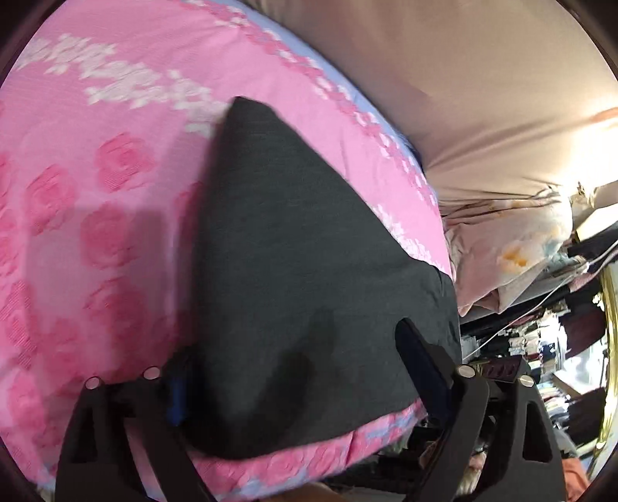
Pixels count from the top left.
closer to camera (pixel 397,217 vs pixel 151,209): Pixel 151,209
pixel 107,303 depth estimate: 7.8 centimeters
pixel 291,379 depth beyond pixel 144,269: 3.3 centimeters
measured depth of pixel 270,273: 14.6 centimeters
